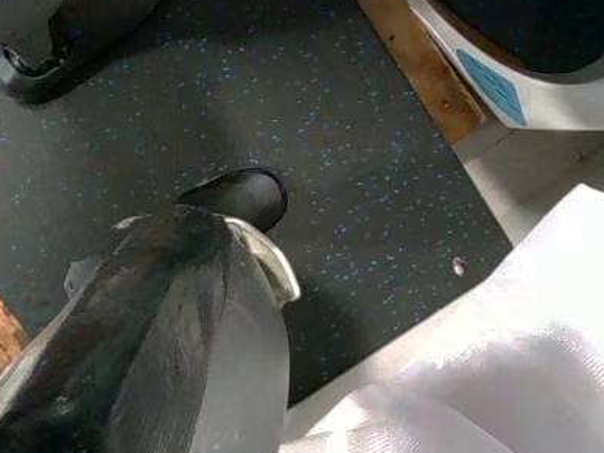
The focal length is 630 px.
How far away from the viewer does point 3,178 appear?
637mm

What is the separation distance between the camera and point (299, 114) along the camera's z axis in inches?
24.53

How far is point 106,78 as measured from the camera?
62.1 centimetres

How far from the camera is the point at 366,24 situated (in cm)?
60.7

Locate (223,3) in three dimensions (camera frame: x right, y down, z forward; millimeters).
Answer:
(-75, -214, 609)

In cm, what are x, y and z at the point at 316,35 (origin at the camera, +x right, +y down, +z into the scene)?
(1.5, -18.6, 61.1)

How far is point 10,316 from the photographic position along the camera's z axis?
689 mm

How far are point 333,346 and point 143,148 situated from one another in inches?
10.88

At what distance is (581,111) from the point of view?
0.46 meters

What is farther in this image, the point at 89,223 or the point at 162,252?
the point at 89,223

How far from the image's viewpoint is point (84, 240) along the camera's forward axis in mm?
641

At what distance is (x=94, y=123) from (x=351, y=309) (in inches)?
12.38

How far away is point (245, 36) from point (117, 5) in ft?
0.39

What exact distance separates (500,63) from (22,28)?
350 millimetres

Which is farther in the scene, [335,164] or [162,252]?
[335,164]

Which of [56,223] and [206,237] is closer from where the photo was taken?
[206,237]

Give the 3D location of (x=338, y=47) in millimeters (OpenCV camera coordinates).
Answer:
(36, -174, 613)

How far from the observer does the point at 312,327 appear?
65.3cm

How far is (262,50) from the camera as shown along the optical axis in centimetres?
61.5

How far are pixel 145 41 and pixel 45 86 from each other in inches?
4.05

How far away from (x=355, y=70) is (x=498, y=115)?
0.568ft
